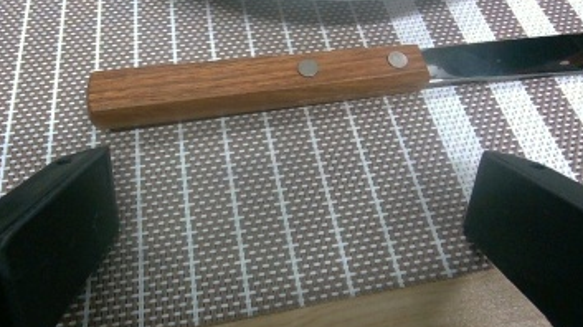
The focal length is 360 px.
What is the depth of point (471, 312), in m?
0.085
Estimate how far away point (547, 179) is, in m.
0.067
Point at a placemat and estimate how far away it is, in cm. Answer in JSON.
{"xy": [293, 205], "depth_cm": 9.6}
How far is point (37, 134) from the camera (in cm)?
10.4
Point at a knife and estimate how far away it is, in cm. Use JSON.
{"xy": [156, 94], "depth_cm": 9.6}
